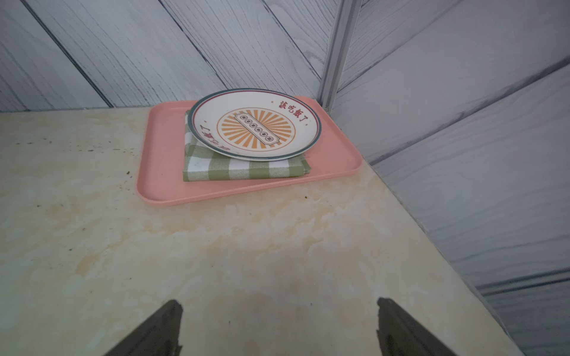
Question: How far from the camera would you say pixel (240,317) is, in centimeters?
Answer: 16.5 cm

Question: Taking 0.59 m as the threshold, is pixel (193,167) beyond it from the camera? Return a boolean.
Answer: false

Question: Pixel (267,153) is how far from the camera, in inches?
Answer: 10.5 in

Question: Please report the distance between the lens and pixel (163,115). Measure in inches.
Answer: 13.2 in

